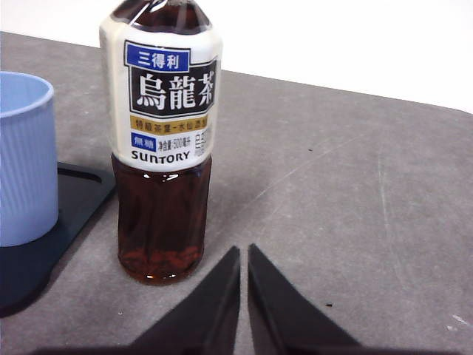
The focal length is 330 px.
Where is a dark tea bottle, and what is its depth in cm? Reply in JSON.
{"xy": [161, 46], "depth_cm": 15.1}
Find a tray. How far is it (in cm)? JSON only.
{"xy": [26, 264], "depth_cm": 23.3}
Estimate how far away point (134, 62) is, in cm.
15.5
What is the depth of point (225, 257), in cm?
11.0
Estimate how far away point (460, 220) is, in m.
0.370
